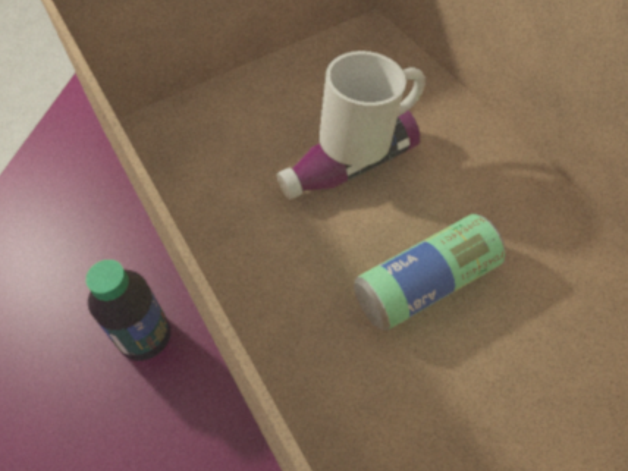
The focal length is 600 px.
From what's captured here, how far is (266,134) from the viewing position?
0.69m

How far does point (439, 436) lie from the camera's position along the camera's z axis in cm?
49.6

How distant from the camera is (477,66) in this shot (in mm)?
675

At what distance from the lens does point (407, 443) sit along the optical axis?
0.49m

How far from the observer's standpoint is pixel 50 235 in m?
0.63

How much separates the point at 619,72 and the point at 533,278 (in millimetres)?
194

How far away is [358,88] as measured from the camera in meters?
0.60

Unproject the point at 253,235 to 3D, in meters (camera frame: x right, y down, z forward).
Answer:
(-0.062, 0.000, 0.613)

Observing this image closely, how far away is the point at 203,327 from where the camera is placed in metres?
0.56

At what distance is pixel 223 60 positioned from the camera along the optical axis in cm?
73.5

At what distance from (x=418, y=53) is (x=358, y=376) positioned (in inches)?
16.79

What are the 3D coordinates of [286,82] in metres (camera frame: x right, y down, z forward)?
(-0.034, -0.188, 0.735)

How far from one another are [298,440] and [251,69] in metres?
0.46

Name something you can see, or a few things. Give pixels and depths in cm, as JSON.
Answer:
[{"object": "bottle", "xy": [126, 310], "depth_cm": 48.0}, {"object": "mug", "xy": [358, 122], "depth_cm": 54.0}, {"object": "can", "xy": [429, 270], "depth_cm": 52.2}]
